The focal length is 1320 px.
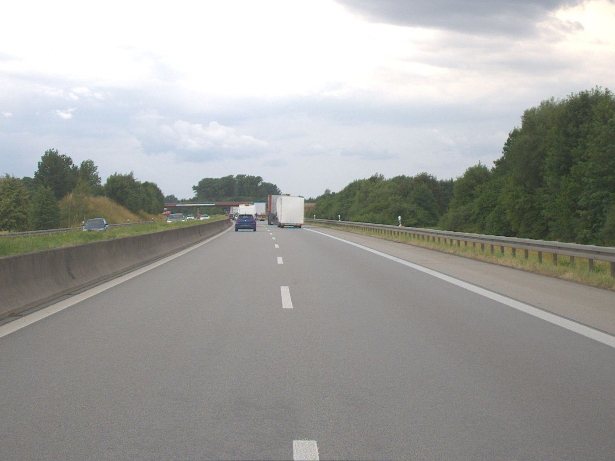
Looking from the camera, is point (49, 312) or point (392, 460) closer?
point (392, 460)

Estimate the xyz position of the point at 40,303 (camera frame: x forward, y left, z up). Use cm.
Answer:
(2003, 407, -111)

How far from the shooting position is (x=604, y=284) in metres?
27.0

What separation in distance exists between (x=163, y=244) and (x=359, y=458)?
3451 cm

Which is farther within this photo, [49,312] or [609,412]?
[49,312]

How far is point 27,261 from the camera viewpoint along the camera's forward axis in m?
20.4

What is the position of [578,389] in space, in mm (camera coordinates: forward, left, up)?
(11324, -2317, -1352)

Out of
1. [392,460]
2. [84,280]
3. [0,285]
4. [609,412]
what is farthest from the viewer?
[84,280]

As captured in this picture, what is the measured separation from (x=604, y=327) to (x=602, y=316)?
5.39 ft

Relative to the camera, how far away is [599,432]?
9.13 m

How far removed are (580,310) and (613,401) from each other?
9.43 metres

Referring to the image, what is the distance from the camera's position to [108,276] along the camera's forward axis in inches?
1101

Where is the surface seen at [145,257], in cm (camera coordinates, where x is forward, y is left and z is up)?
(3585, 442, -73)

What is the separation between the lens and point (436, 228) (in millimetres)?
60882

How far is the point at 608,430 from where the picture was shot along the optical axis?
9.15 meters

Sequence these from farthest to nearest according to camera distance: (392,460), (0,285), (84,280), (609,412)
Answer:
(84,280), (0,285), (609,412), (392,460)

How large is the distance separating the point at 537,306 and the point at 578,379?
9068mm

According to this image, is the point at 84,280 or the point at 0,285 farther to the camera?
the point at 84,280

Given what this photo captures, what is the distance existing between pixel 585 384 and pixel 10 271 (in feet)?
32.5

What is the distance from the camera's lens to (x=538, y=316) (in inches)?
746

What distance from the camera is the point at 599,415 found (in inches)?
387

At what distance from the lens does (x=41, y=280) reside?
69.4 feet

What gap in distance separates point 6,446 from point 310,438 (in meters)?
2.00
